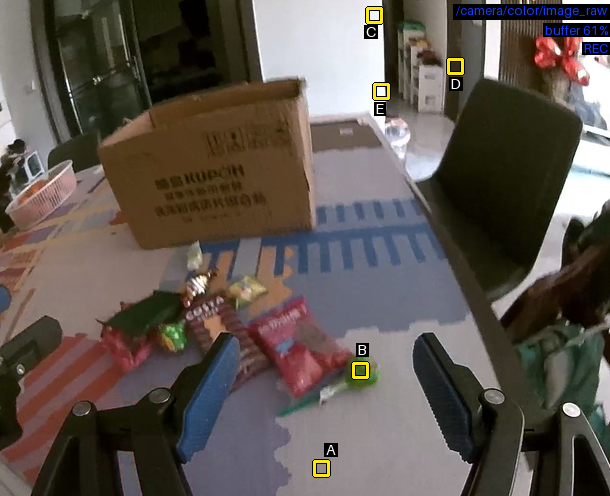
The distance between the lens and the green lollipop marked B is 18 centimetres.
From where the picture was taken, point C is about 104 centimetres away.
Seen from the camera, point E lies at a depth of 130 centimetres.
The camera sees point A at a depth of 15 centimetres.
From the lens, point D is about 261 centimetres away.
